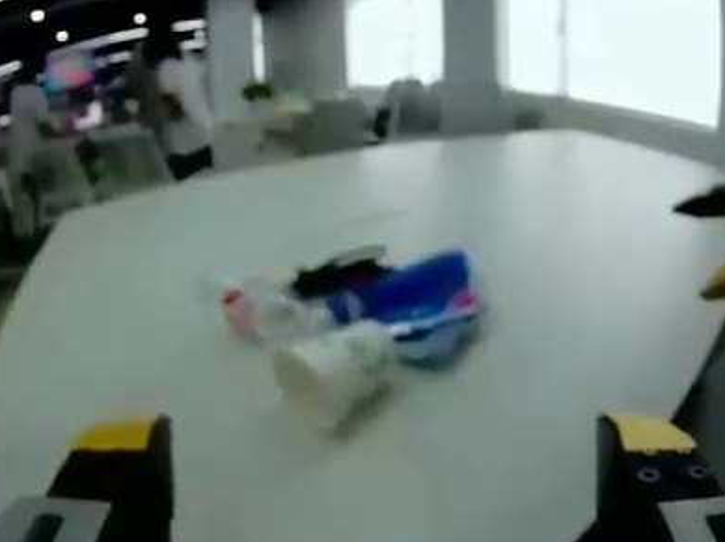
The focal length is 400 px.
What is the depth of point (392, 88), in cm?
286.5
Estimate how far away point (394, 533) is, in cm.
20.6
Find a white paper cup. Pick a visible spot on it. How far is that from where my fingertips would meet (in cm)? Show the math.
Where the fingertips would meet: at (372, 409), depth ~ 12.4 cm
White paper cup: at (328, 373), depth ~ 27.2 cm
Ahead = object depth - fingertip depth = 27.2 - 12.4 = 14.8 cm
Right of the fingertips ~ -3.4 cm
Down from the fingertips ~ 3.2 cm
Straight-line distance = sqrt(ahead**2 + right**2 + down**2) = sqrt(14.8**2 + (-3.4)**2 + 3.2**2) = 15.5 cm
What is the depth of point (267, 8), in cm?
555.3
